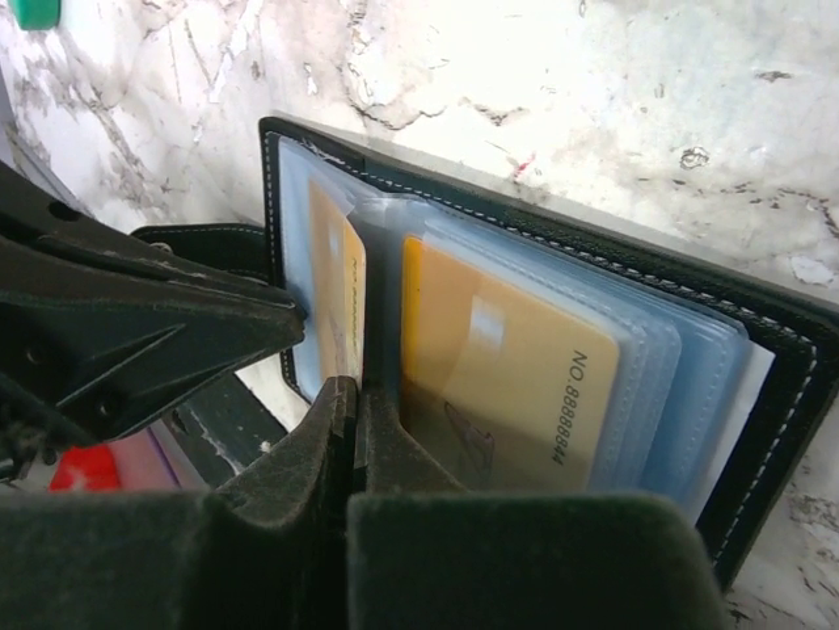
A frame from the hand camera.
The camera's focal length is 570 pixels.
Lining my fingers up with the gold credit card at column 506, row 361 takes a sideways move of 3 cm right.
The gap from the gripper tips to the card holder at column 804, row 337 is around 10 cm.
